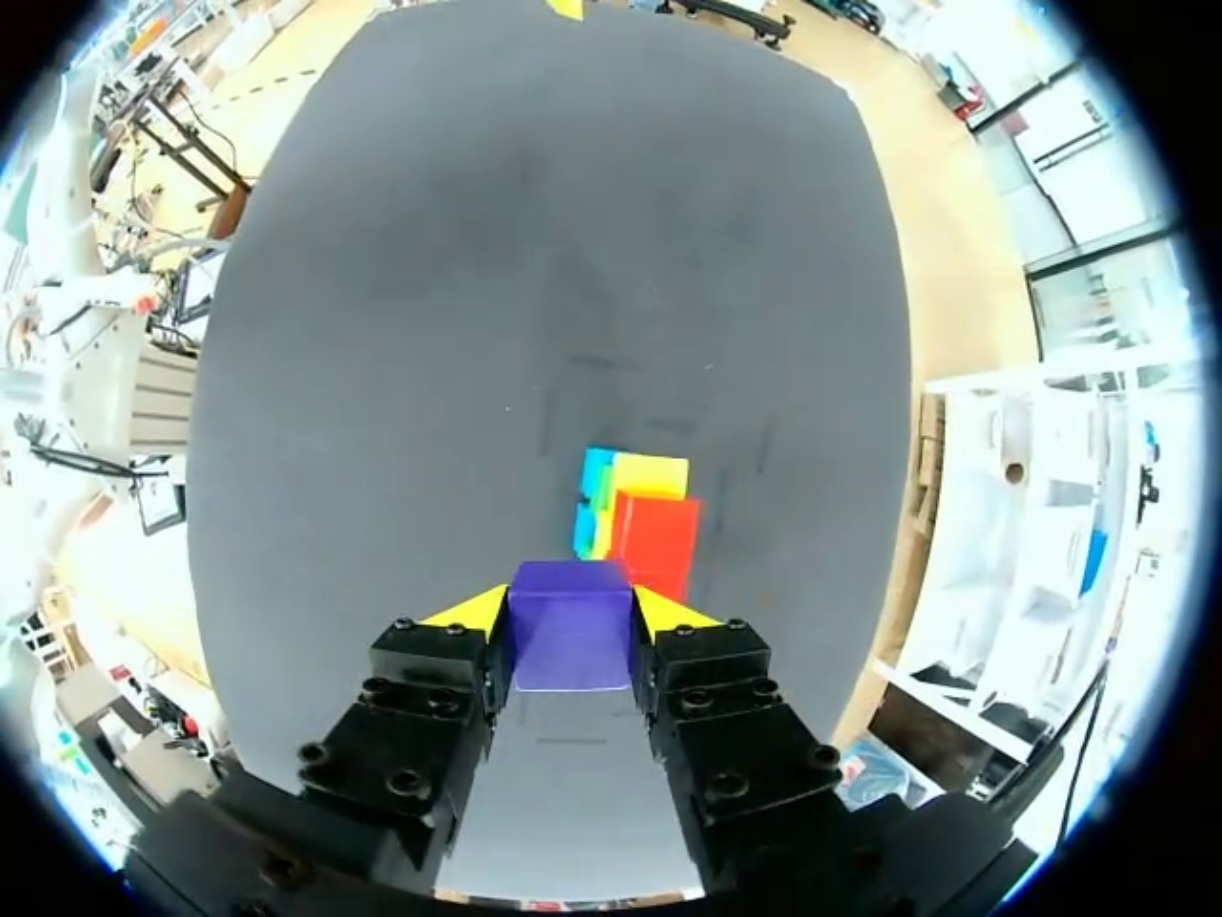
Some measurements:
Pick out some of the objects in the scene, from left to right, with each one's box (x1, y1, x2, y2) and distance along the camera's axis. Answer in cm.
1. yellow block: [422, 585, 508, 636], 9.3 cm
2. blue block: [573, 506, 596, 560], 24.7 cm
3. blue block: [580, 447, 619, 499], 24.6 cm
4. yellow block: [590, 508, 613, 560], 19.8 cm
5. red block: [609, 493, 701, 602], 15.6 cm
6. yellow block: [611, 453, 689, 508], 18.2 cm
7. yellow block: [634, 586, 720, 642], 9.4 cm
8. cardboard box: [915, 487, 938, 537], 107.9 cm
9. cardboard box: [916, 437, 941, 487], 108.8 cm

